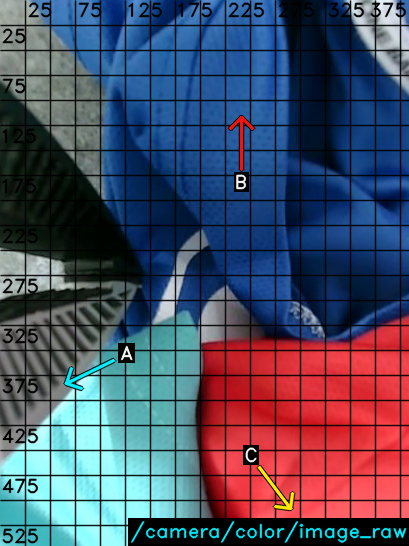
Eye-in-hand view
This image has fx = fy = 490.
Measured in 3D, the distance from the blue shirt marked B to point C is 0.07 metres.
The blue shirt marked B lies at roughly 0.09 metres from the camera.
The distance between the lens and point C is 0.09 metres.
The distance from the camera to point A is 0.09 metres.
